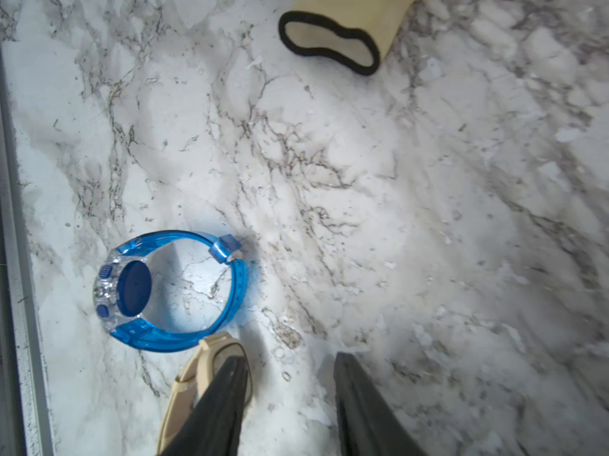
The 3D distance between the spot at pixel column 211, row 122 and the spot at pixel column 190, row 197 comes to 5.4 centimetres.
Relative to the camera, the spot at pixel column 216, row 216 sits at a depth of 16.4 centimetres.
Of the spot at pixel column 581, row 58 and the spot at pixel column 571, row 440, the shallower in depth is the spot at pixel column 571, row 440.
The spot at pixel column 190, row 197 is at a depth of 16.8 centimetres.
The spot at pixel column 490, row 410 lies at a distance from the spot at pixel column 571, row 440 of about 3.2 centimetres.
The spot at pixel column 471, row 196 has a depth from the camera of 15.2 centimetres.
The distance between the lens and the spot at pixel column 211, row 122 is 17.9 centimetres.
